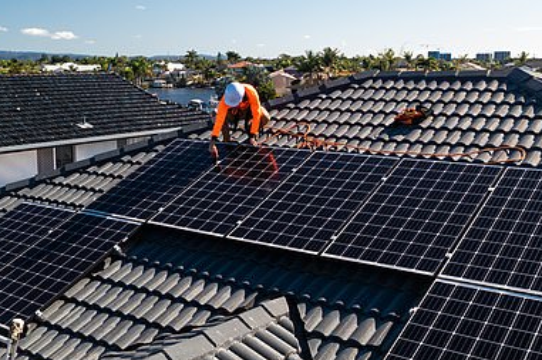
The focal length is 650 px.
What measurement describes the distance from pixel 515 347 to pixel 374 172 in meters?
4.67

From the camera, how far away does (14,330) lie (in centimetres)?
838

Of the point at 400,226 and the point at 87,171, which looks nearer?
the point at 400,226

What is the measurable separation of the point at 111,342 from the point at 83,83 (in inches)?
1125

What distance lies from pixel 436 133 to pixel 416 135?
0.42m

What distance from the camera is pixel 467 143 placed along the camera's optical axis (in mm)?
13246

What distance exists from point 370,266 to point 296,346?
168 cm

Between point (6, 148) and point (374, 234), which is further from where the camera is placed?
point (6, 148)

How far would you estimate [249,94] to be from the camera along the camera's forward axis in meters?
14.0

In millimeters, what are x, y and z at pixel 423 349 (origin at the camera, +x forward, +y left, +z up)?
(7469, -1724, -1917)

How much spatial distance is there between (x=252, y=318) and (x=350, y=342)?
4.20 ft

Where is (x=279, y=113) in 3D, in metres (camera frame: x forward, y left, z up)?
(16.66, -0.22, 1.74)

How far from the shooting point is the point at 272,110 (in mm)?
16976

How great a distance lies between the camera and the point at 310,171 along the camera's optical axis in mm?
11883

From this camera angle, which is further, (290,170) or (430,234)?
(290,170)

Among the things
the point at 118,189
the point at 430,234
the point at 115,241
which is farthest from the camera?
the point at 118,189

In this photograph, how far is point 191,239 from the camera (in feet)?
36.5

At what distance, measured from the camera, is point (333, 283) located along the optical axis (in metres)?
9.42

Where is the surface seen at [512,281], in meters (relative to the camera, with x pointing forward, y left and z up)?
(8.08, -2.97, -1.24)

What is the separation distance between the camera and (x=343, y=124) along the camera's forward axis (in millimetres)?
15320

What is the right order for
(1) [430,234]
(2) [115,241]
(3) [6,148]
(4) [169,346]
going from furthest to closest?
1. (3) [6,148]
2. (2) [115,241]
3. (1) [430,234]
4. (4) [169,346]

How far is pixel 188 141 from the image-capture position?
14862 mm

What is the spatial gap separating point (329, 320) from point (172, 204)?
4328 millimetres
